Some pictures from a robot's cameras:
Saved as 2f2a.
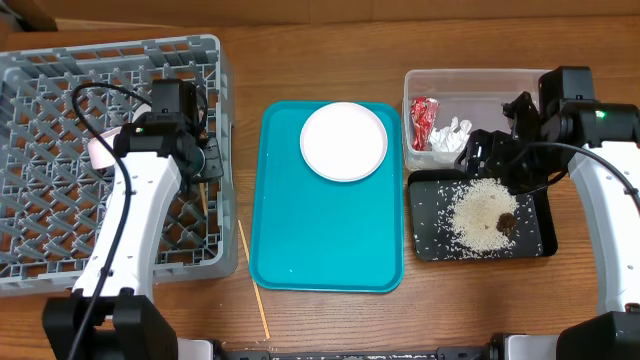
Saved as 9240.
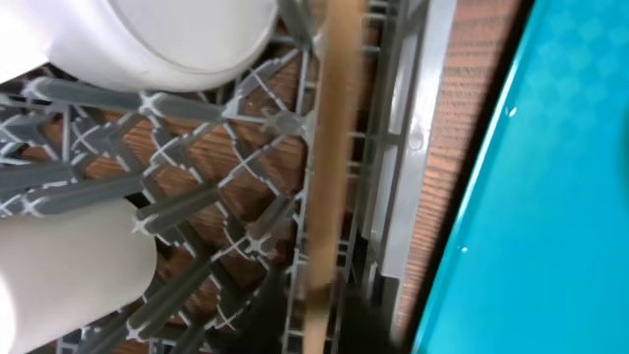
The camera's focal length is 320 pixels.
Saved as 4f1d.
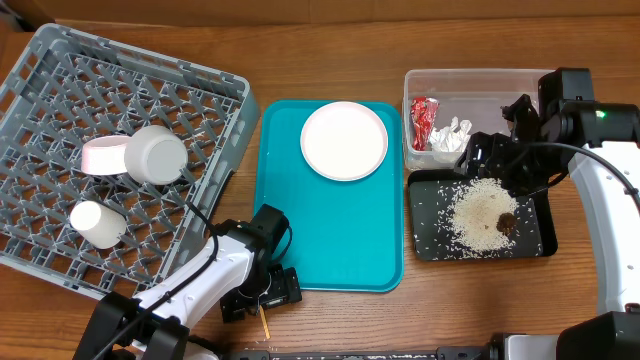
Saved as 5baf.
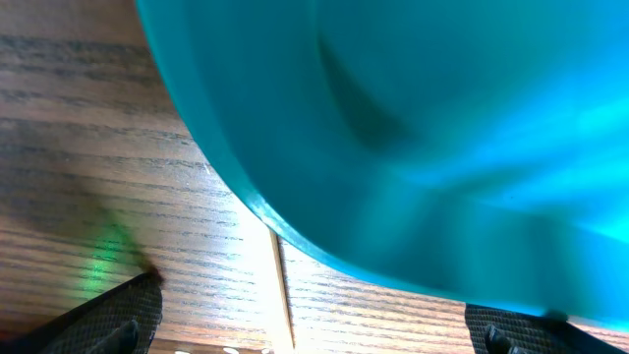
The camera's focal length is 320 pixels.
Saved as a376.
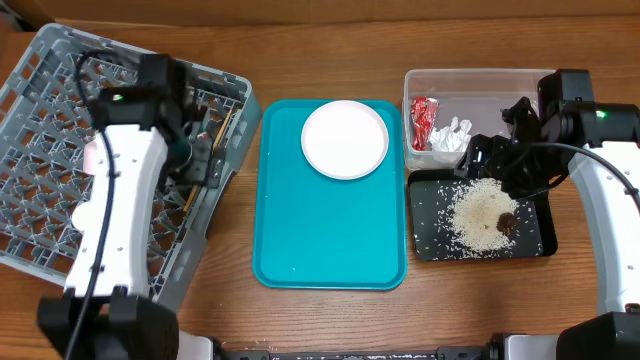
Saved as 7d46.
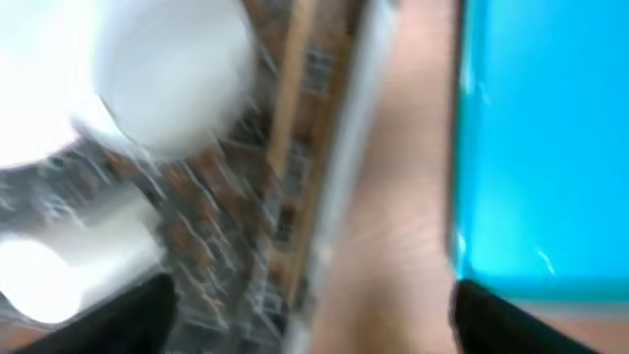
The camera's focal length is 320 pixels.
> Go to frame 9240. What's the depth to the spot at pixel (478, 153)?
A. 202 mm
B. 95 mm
A
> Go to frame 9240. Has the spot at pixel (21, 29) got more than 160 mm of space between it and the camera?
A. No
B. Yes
A
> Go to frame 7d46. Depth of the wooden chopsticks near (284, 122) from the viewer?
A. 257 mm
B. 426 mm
A
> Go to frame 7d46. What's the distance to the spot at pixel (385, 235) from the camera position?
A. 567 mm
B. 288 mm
B
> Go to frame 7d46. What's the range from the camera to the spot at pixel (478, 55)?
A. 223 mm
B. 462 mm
A
